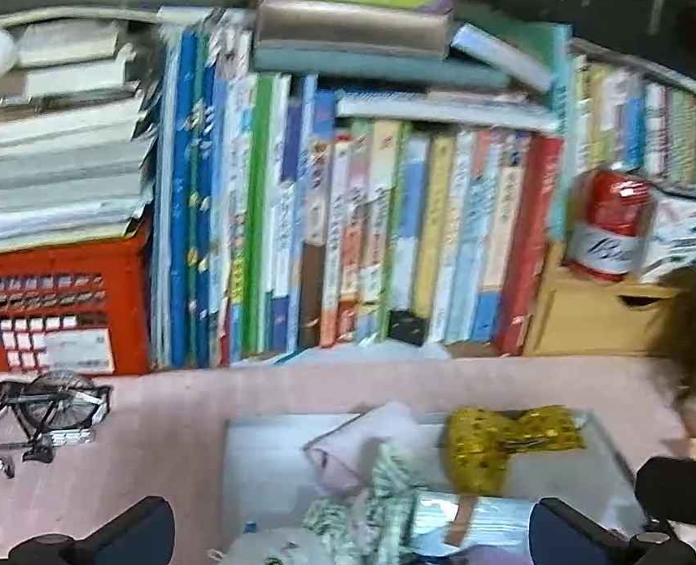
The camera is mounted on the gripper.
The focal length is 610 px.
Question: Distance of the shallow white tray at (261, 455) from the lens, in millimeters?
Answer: Approx. 431 millimeters.

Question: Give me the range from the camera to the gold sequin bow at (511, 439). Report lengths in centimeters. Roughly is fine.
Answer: Approx. 43 centimeters.

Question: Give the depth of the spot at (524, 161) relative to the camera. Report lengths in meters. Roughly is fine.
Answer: Approx. 0.55 meters.

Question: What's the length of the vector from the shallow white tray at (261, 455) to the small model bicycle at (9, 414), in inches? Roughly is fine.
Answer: Approx. 8 inches.

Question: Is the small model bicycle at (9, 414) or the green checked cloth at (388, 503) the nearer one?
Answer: The green checked cloth.

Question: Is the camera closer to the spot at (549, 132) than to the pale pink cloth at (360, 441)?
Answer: No.

